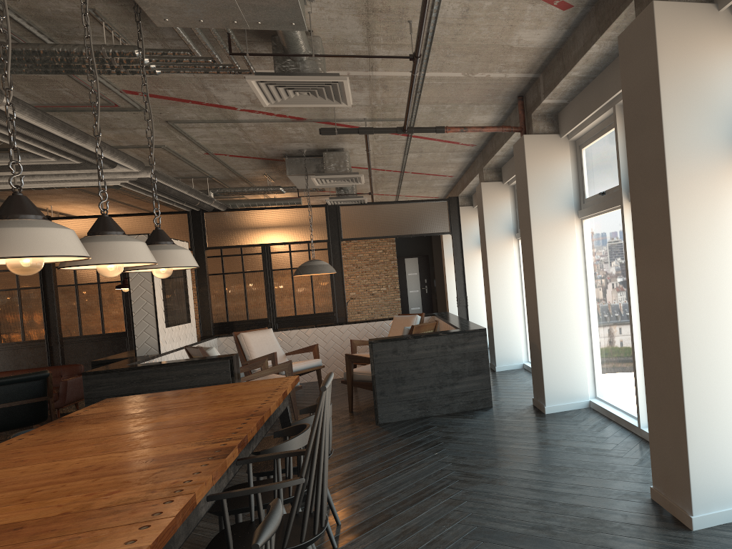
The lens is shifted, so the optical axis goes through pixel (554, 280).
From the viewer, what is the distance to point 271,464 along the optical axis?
319 centimetres

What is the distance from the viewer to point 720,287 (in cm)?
307

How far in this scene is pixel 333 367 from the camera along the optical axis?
8961mm

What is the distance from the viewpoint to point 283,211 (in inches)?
373

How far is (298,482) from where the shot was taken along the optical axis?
210 centimetres

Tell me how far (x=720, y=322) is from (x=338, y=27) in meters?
3.12

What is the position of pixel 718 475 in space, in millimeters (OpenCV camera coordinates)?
(843, 1004, 3057)

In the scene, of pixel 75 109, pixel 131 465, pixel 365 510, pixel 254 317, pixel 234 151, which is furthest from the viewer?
pixel 254 317

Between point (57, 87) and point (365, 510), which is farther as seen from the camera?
point (57, 87)

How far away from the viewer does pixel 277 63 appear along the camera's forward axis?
153 inches

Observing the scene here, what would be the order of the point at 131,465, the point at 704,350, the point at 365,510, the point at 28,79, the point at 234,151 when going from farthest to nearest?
the point at 234,151 → the point at 28,79 → the point at 365,510 → the point at 704,350 → the point at 131,465

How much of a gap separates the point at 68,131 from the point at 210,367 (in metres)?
2.19

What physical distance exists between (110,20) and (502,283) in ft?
17.9

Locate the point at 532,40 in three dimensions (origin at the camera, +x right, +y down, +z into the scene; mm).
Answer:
(-174, -1800, 4459)

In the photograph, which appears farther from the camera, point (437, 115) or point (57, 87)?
point (437, 115)

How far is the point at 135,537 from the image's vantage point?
1508mm

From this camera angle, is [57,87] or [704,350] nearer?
[704,350]

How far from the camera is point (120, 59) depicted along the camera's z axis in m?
3.67

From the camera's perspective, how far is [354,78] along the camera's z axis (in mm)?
4954

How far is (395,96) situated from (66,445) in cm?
388

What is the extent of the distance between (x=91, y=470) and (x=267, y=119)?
179 inches

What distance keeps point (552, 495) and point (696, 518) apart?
3.16ft

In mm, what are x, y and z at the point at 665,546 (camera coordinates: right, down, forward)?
(537, 1281, 2865)
